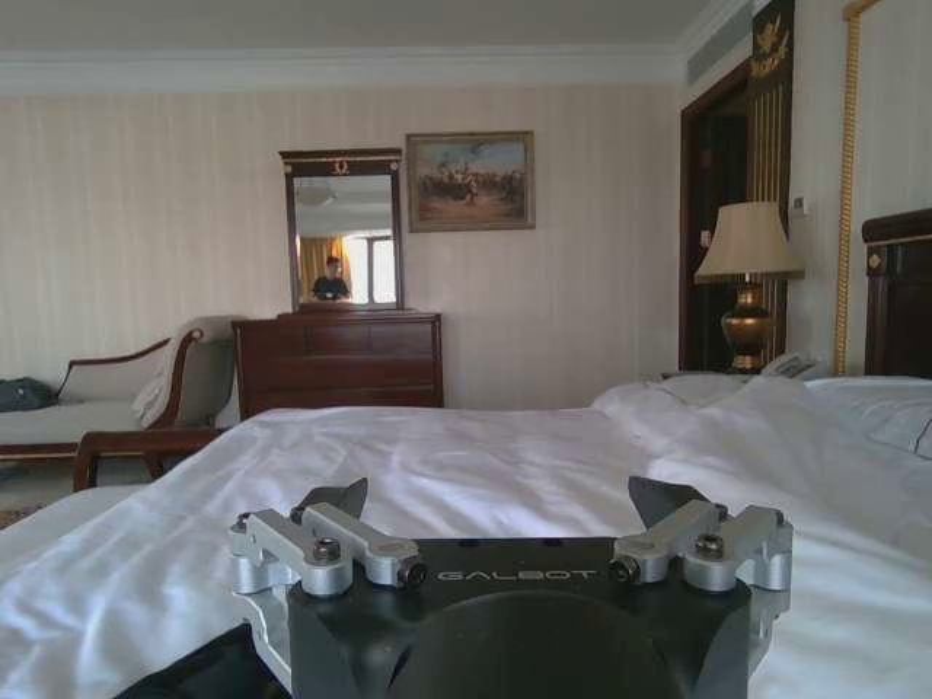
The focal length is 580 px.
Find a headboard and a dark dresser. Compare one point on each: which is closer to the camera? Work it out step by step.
Headboard: at (897, 239), depth ~ 181.9 cm
Dark dresser: at (328, 357), depth ~ 317.0 cm
Comparison: 181.9 < 317.0
Closer: headboard
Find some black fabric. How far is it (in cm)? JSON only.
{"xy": [31, 392], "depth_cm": 331.2}
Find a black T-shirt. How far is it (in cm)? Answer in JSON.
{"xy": [328, 290], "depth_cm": 356.9}
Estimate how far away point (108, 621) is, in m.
0.626
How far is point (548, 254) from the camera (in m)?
3.638
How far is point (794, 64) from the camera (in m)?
2.412
